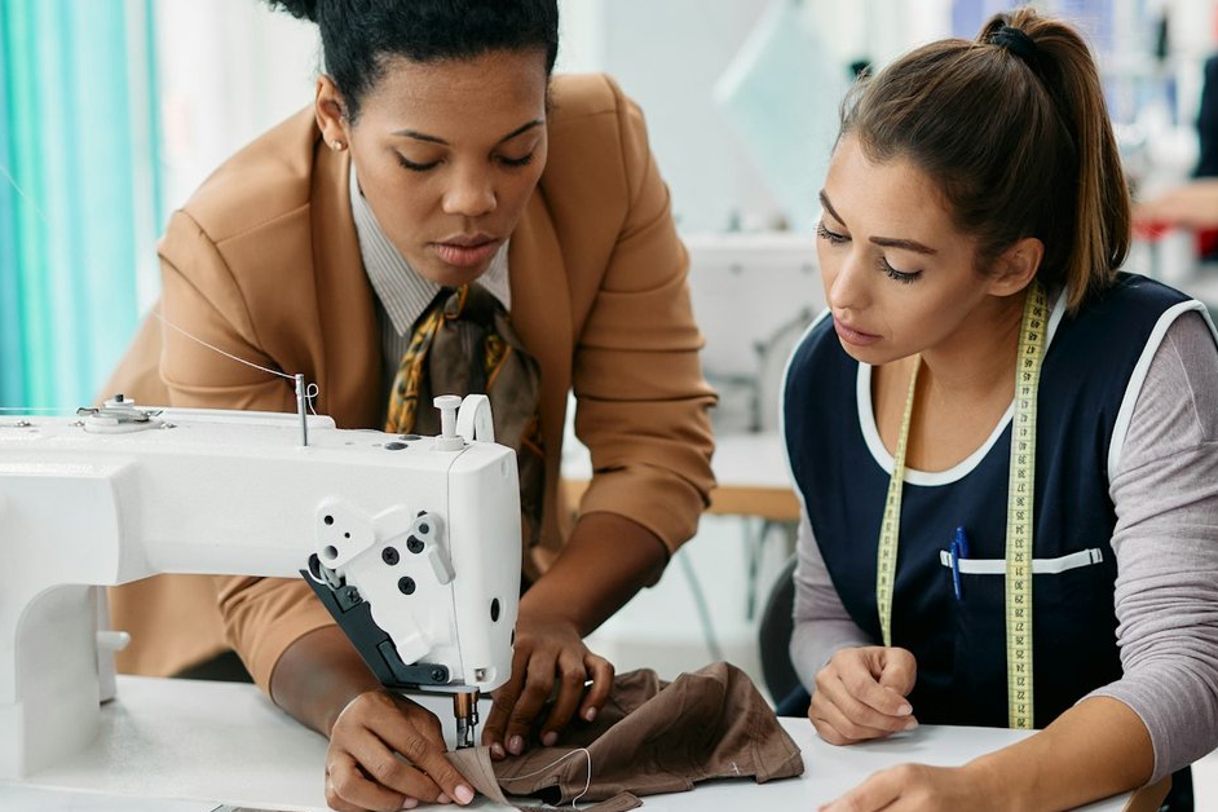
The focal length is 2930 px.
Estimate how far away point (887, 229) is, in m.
2.013
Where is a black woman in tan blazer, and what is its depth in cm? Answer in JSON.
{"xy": [433, 261], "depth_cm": 205.4}
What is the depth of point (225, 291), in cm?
205.5
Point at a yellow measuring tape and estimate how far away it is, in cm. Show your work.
Pixel: (1014, 513)
Edges: (1010, 726), (1035, 286)
Apparent size = √((1035 - 1010)² + (726 - 286)²) = 441 px
True size ≈ 30.8 cm
Depth = focal length × true size / apparent size = 2930 × 30.8 / 441 = 204.6 cm
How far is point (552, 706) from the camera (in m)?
1.957
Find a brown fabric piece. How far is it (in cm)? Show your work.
Pixel: (644, 747)
Edges: (475, 785), (776, 719)
Apparent size = √((776 - 475)² + (785 - 719)²) = 308 px
True size ≈ 19.7 cm
Depth = focal length × true size / apparent size = 2930 × 19.7 / 308 = 187.4 cm
